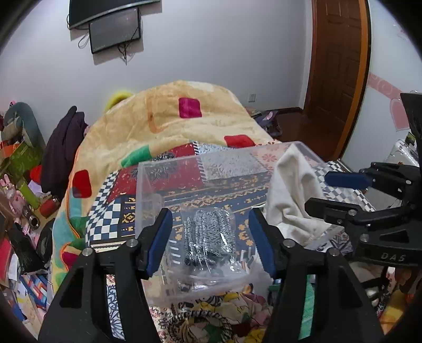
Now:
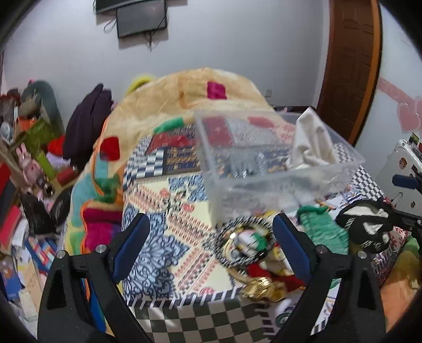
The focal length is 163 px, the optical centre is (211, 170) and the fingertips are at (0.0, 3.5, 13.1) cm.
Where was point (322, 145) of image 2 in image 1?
[309, 196]
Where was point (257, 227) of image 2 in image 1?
[210, 319]
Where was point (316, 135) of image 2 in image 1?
[301, 185]
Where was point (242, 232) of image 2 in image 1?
[193, 324]
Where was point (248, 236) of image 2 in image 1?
[199, 330]
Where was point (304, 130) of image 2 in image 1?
[285, 179]
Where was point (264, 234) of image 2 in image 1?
[218, 325]
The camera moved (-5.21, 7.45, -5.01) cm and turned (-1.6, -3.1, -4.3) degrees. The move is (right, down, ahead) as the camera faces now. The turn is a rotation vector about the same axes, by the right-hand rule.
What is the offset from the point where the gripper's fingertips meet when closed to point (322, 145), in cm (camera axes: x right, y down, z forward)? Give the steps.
Same point in image 1: (309, 196)
Lens distortion: too large to triangulate
Estimated depth ≈ 21.2 cm
Right of the camera ≈ 17.6 cm
Down from the camera ≈ -4.0 cm
Offset = (right, down, depth) - fingertips = (17.6, -4.0, 21.2) - (0.0, 3.5, 13.1) = (17.6, -7.5, 8.1) cm
Between the fingers? no
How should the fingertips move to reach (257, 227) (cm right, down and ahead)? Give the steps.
Same point in image 1: (210, 319)
Lens distortion: too large to triangulate
Estimated depth ≈ 15.6 cm
Right of the camera ≈ 4.7 cm
Down from the camera ≈ 5.8 cm
Offset = (right, down, depth) - fingertips = (4.7, 5.8, 15.6) - (0.0, 3.5, 13.1) = (4.7, 2.3, 2.5) cm
Between the fingers? no
